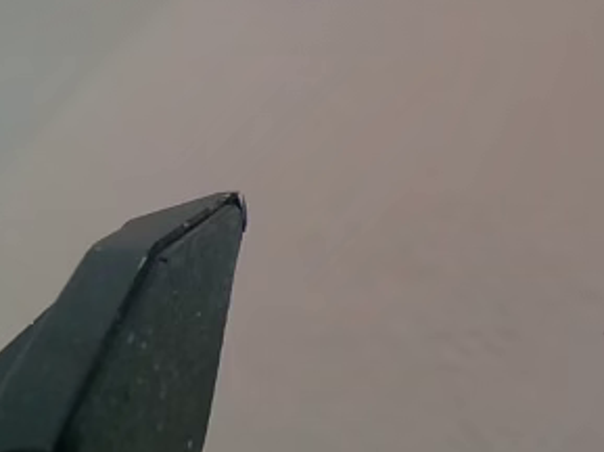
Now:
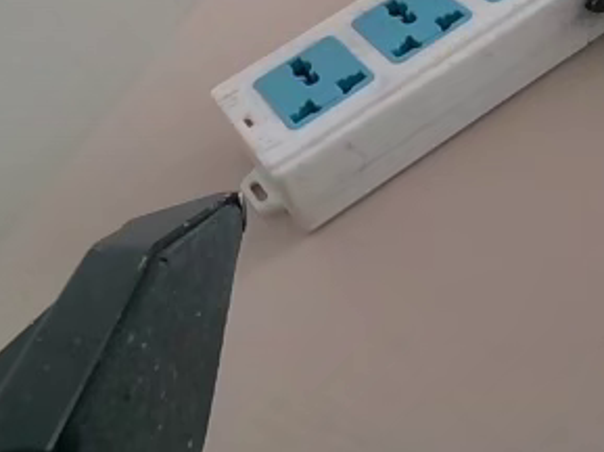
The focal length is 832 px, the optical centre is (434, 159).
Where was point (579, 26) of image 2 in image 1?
moved
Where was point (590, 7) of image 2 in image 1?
moved
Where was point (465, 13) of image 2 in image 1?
moved
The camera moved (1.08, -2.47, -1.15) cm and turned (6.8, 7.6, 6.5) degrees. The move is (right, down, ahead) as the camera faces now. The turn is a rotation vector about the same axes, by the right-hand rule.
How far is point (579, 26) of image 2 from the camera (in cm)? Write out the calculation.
Same point in image 1: it moved, so can't triangulate
Depth ≈ 30.8 cm
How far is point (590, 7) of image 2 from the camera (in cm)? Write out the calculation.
Same point in image 1: it moved, so can't triangulate
Depth ≈ 30.0 cm
